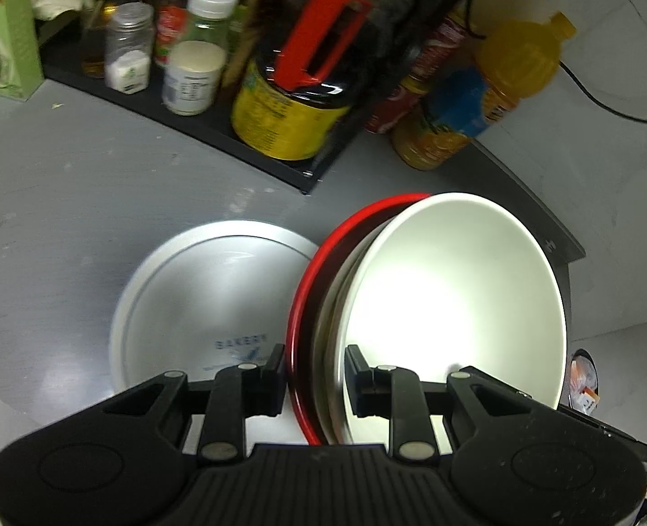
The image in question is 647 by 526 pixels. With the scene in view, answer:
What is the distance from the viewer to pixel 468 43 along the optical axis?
293 millimetres

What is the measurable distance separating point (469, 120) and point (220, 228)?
28.6 cm

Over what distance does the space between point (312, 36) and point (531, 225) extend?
522 millimetres

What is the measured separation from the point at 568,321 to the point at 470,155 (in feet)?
1.235

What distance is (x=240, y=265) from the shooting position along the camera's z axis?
0.264 meters

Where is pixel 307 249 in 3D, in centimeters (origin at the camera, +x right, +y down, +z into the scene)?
(-1.3, -1.1, 27.7)

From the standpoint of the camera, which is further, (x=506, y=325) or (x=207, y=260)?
(x=207, y=260)

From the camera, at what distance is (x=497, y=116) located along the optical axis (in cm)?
31.5

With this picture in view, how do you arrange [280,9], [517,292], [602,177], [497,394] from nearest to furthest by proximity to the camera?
[497,394] → [517,292] → [280,9] → [602,177]

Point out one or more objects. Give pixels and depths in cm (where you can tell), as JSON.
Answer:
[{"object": "white plate", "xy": [213, 296], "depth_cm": 25.2}, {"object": "green box", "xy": [0, 32]}, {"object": "grey table", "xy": [50, 206], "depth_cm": 21.8}, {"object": "red handle", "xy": [316, 37], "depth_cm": 18.9}, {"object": "black rack tray", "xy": [213, 128], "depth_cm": 28.6}, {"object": "white bowl", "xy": [457, 296], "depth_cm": 20.1}]

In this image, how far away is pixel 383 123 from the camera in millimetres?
393

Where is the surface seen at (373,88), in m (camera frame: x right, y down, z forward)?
(0.036, -0.126, 0.220)

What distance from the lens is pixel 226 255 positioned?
0.257 metres

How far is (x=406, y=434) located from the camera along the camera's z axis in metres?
0.066

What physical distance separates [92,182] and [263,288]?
0.597 ft

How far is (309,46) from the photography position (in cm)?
19.6

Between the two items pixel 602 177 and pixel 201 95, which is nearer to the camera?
pixel 201 95

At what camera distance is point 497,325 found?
0.193 metres
